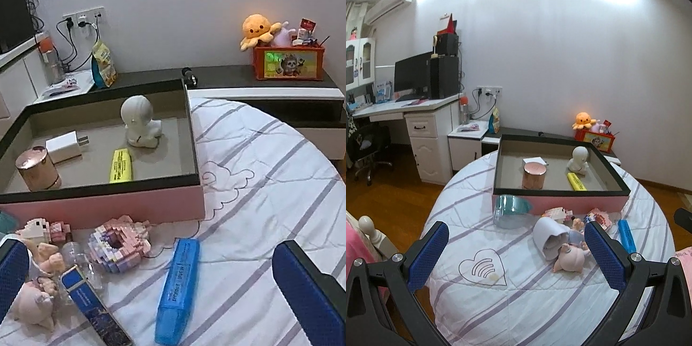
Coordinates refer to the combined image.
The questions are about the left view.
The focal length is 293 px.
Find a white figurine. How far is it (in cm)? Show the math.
Pixel: (139, 123)
Endpoints: (135, 95), (147, 149)
Size in the image = sqrt((147 - 135)^2 + (149 - 95)^2) = 55 px
Physical size ≈ 7.4 cm
Depth = focal length * physical size / size in the image = 293 * 7.4 / 55 = 39.4 cm
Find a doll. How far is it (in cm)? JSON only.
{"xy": [34, 302], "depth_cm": 21.1}
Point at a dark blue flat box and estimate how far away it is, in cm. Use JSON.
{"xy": [95, 312], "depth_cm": 20.6}
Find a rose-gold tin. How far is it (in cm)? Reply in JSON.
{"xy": [39, 170], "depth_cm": 34.0}
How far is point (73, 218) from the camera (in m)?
0.303
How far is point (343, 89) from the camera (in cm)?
133.2
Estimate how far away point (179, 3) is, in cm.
128.0
